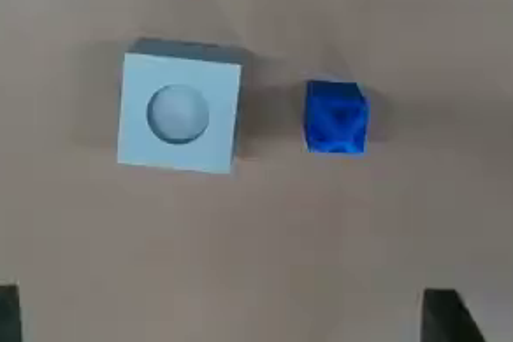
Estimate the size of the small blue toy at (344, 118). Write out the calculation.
Actual span: about 5.1 cm
Endpoints: (304, 115), (367, 120)
Apparent span = sqrt((367 - 304)^2 + (120 - 115)^2) = 63 px
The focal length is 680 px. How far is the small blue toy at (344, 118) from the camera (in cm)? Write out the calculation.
Depth = focal length * actual span / apparent span = 680 * 5.1 / 63 = 55.0 cm
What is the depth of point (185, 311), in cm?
65.5
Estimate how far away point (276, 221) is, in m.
0.638
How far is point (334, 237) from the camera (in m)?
0.643
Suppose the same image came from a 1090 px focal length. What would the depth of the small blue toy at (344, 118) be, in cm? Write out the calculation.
Depth = focal length * actual span / apparent span = 1090 * 5.1 / 63 = 88.2 cm
